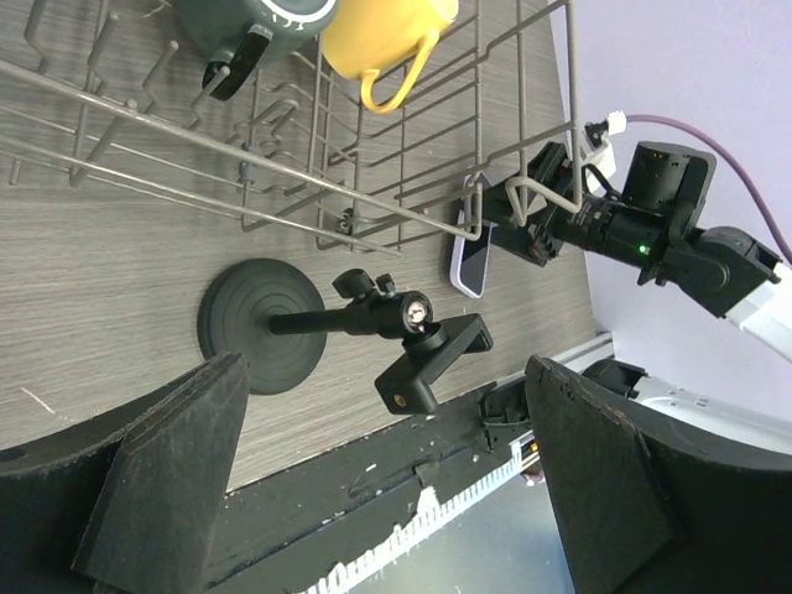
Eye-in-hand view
**Question:** Determine how far the end effector tips are from the stand at 262,312.
Options: 687 mm | 1118 mm | 259 mm | 422 mm
**Answer:** 259 mm

**Question:** Is the gripper to the left of the yellow mug at 373,34 in the image?
Options: Yes | No
**Answer:** No

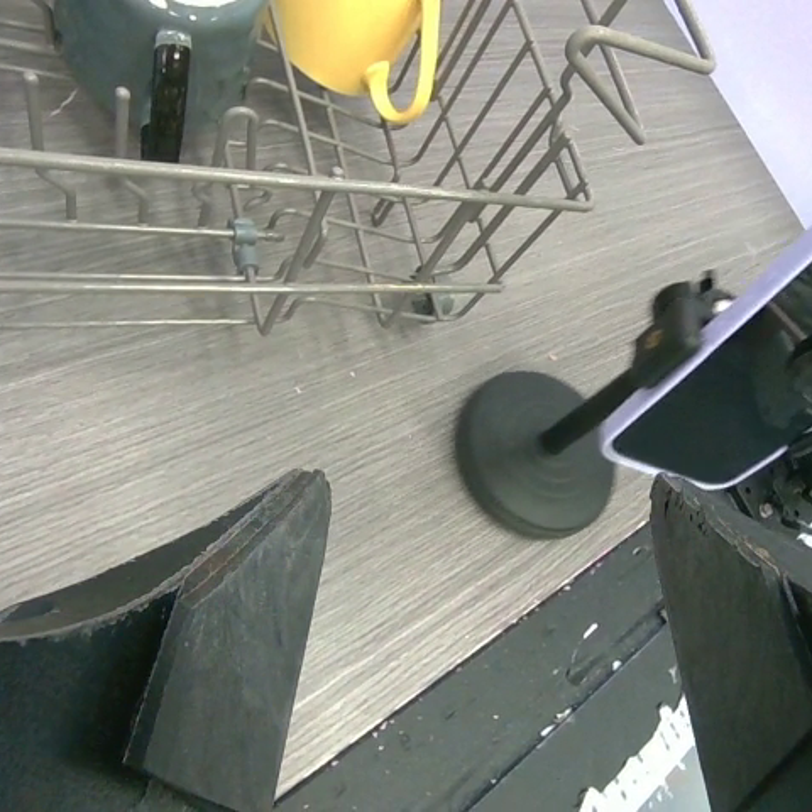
**Question:** Determine how far the end effector tips are from the phone stand at 533,469.
Options: 261 mm | 151 mm
**Answer:** 261 mm

**Question:** Is the gripper to the left of the yellow mug at 342,43 in the image?
Options: No | Yes
**Answer:** No

